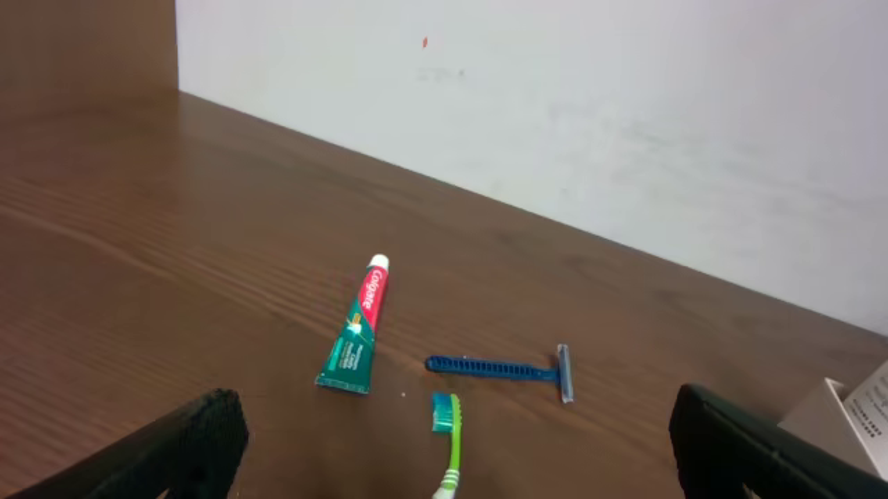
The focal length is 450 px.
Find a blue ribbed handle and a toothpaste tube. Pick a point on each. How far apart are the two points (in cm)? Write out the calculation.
Blue ribbed handle: pixel (464, 366), depth ~ 33.6 cm
Toothpaste tube: pixel (343, 374), depth ~ 29.6 cm
Difference in the image plane ~ 8.1 cm
Depth difference = 33.6 - 29.6 = 4.0 cm
Total distance = sqrt(difference in the image plane**2 + depth difference**2) = sqrt(8.1**2 + 4.0**2) = 9.0 cm
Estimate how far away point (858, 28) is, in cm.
45.0
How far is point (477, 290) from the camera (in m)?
0.433
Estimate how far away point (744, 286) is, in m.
0.598
